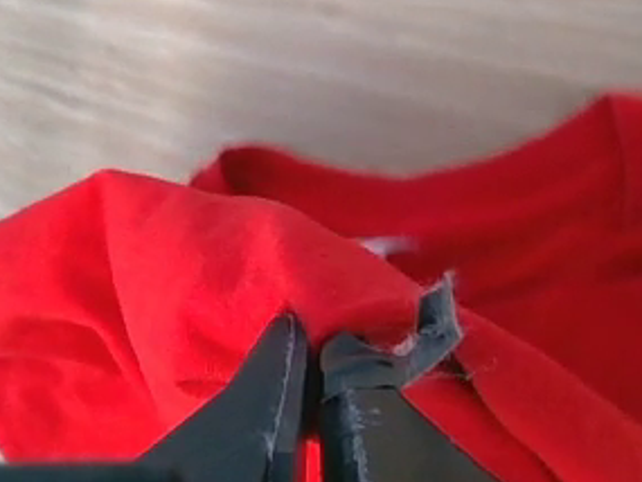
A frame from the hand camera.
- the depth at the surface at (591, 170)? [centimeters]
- 25.6 cm
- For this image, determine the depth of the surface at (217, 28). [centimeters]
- 35.8 cm
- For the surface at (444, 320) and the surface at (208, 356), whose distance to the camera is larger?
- the surface at (208, 356)
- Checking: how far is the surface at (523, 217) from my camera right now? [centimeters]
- 26.7 cm
